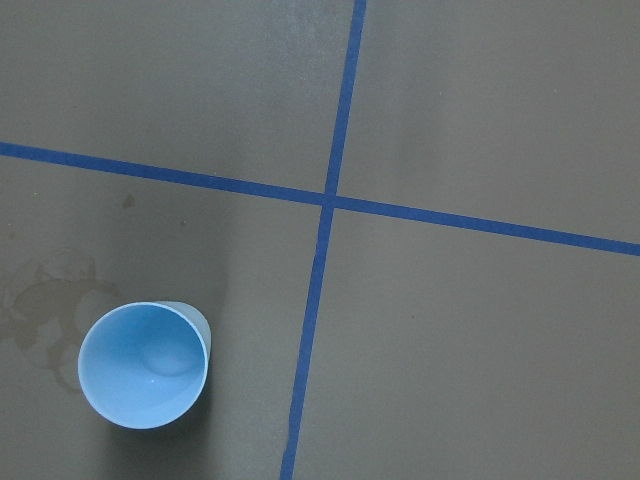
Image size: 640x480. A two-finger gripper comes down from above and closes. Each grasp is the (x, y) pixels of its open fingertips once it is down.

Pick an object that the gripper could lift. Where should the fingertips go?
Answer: [[109, 306], [201, 401]]

